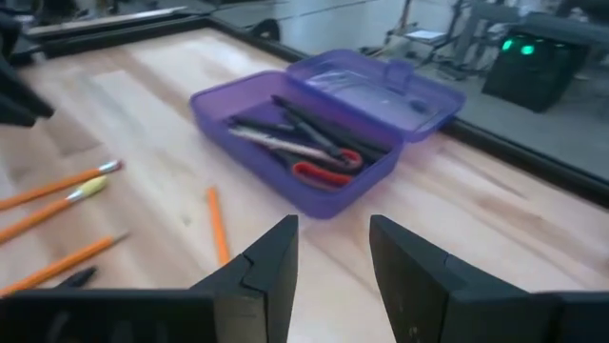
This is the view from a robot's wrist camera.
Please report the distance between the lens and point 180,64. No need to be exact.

About 20 in.

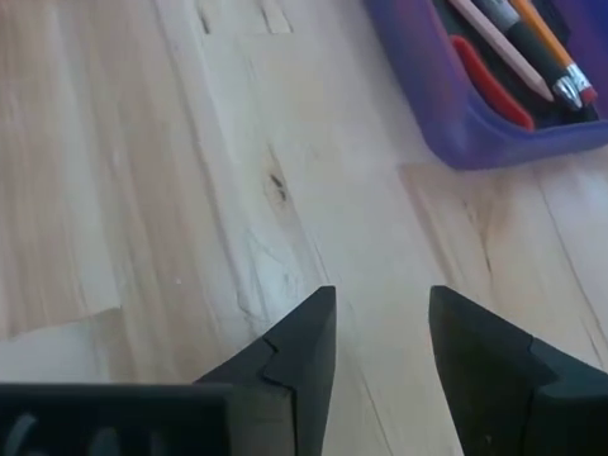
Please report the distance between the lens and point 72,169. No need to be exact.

About 5 in.

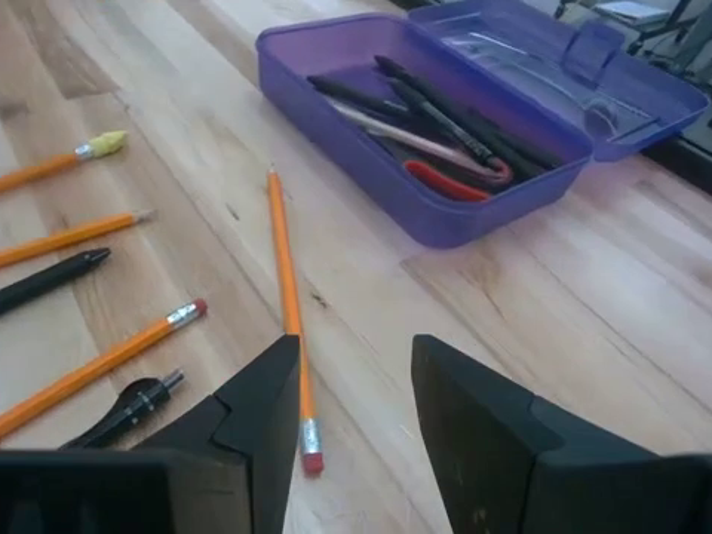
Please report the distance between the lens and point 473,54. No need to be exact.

About 18 in.

